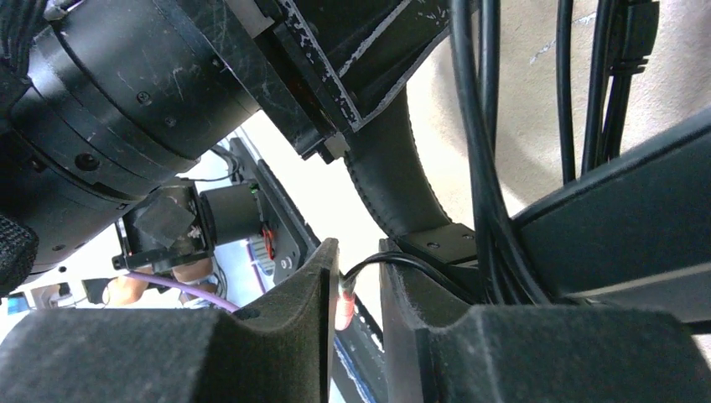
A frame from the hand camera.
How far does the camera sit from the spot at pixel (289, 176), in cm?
36.8 cm

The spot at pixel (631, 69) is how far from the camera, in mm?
94 mm

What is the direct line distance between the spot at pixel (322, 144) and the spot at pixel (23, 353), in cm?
9.8 cm

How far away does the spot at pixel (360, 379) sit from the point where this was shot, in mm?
326 mm

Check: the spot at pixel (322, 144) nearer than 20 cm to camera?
yes

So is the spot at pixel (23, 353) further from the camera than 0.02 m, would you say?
yes

